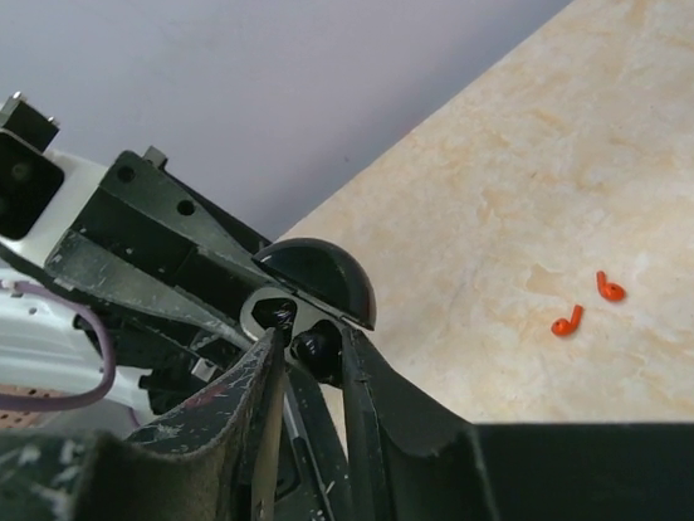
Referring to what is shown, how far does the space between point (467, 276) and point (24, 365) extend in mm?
413

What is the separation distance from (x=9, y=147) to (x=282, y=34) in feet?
1.60

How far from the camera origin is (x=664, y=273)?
1.316 ft

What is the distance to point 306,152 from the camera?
2.387 feet

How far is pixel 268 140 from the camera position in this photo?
2.292 ft

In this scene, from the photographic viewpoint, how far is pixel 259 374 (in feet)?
0.35

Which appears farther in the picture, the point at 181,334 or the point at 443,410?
the point at 181,334

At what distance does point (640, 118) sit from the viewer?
1.641 ft

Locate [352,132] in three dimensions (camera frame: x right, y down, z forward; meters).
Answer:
(0.008, -0.188, 0.734)

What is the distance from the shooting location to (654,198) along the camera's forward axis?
443 mm

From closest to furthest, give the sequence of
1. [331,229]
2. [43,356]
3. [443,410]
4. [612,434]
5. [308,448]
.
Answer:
[612,434], [443,410], [43,356], [308,448], [331,229]

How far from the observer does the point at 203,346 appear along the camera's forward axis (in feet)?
0.77

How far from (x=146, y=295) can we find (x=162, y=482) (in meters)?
0.17

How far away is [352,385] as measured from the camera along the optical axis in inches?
4.74

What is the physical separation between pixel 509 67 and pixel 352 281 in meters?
0.60

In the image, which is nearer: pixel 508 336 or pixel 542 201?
pixel 508 336

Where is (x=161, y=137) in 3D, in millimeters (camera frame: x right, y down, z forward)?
(-246, -162, 647)
